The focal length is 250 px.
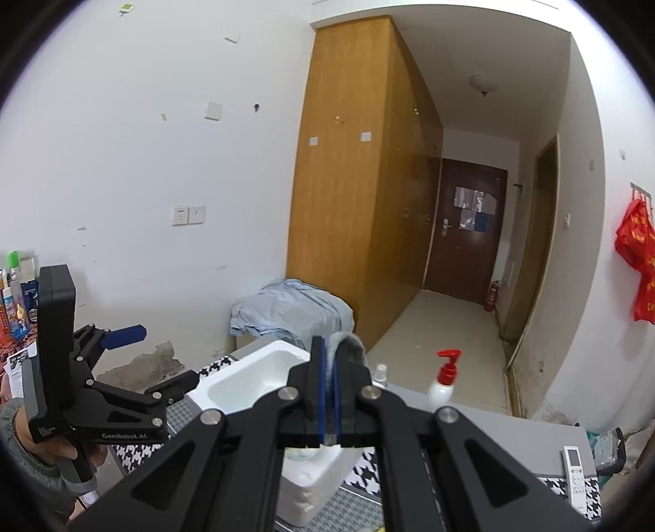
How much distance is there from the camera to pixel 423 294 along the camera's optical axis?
136.30 inches

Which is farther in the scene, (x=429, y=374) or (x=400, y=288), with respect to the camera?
(x=400, y=288)

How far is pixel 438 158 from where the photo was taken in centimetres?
292.5

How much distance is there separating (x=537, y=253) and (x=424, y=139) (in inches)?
63.79

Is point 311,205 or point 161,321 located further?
point 311,205

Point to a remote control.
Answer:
(575, 471)

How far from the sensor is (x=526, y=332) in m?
1.519

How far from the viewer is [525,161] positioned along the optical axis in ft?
7.098

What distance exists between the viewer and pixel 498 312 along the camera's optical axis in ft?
8.807

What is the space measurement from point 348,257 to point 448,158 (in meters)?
2.843

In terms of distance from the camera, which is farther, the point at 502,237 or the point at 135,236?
the point at 502,237

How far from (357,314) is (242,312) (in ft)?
2.256

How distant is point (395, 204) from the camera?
5.356 feet

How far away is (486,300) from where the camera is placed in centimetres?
306.6

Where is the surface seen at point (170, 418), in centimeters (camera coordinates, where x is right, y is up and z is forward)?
(-28.4, -25.1, 33.4)

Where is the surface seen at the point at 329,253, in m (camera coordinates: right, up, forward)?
(0.013, 0.155, 1.543)

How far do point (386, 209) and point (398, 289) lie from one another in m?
1.023

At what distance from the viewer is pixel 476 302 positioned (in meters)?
3.281
